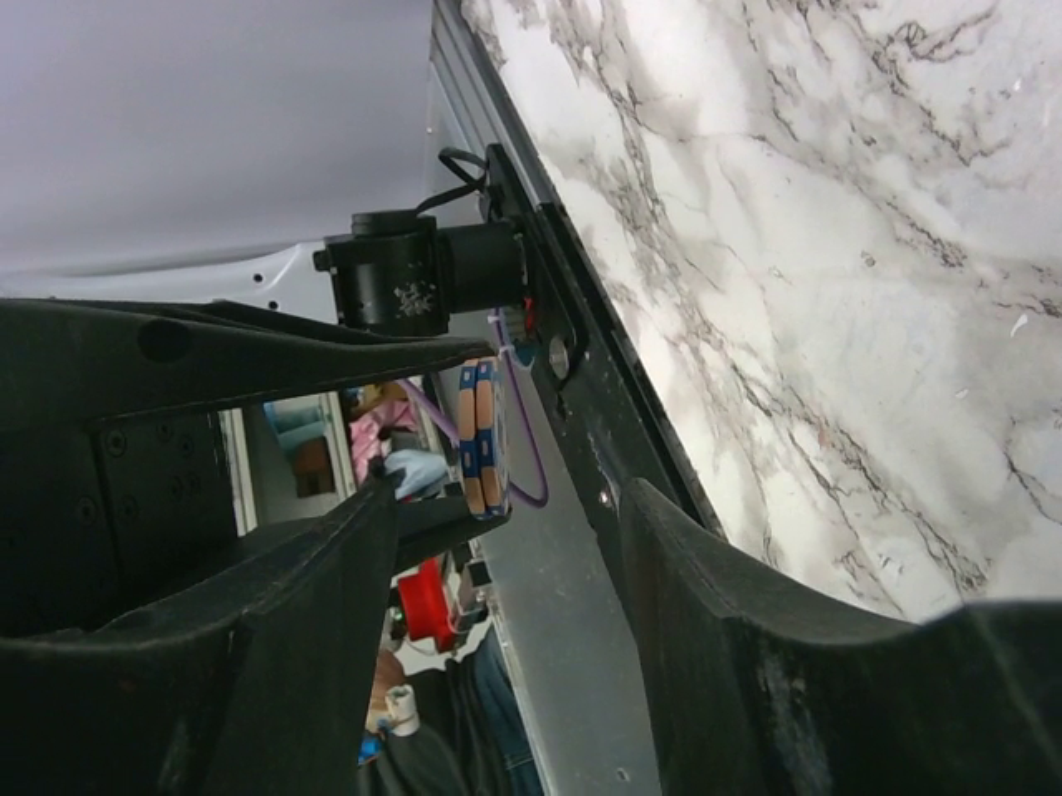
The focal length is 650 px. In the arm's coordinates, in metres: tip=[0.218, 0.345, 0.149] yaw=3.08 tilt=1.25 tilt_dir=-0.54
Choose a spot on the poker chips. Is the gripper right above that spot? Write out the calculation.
Poker chips: pixel (478, 440)
Going straight down, the gripper lands at: (508, 487)
Error right in the image: about -0.005 m
Error up in the image: about 0.011 m
Image right, in the arm's axes = (cos(yaw), sin(yaw)) = (cos(3.08), sin(3.08)) = (-0.998, 0.062)
Image up, in the arm's axes = (-sin(yaw), cos(yaw)) = (-0.062, -0.998)
Move = error right * image right + error up * image up = -0.005 * (-0.998, 0.062) + 0.011 * (-0.062, -0.998) = (0.004, -0.011) m
Target = tip + move = (0.218, 0.345) + (0.004, -0.011) = (0.222, 0.334) m
Distance to move = sqrt(0.004^2 + (-0.011)^2) = 0.012 m
Lined up (within 0.02 m)? 0.012 < 0.02, so yes
